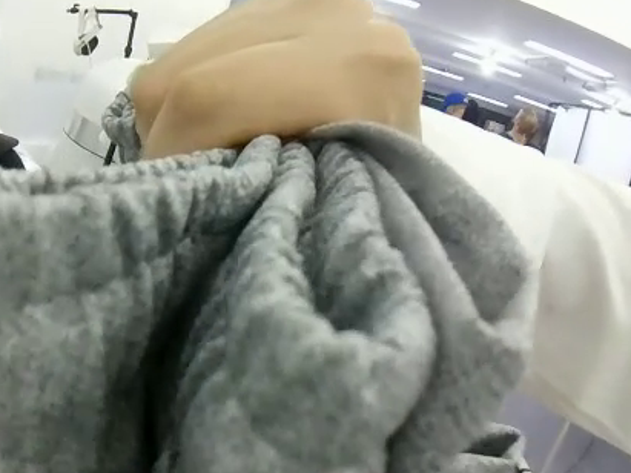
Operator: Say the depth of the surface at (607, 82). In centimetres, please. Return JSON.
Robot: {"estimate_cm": 511}
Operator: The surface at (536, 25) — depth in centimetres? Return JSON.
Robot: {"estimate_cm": 421}
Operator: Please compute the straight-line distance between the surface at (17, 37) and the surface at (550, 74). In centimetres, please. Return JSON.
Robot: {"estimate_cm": 540}
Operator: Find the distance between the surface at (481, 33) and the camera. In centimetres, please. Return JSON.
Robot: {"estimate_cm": 523}
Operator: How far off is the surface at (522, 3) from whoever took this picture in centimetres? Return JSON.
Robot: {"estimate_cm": 374}
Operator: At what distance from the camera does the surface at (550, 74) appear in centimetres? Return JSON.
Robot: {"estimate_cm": 585}
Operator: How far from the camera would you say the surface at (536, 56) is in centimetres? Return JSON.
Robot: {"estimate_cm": 528}
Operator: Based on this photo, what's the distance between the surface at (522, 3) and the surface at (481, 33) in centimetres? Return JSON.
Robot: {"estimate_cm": 153}
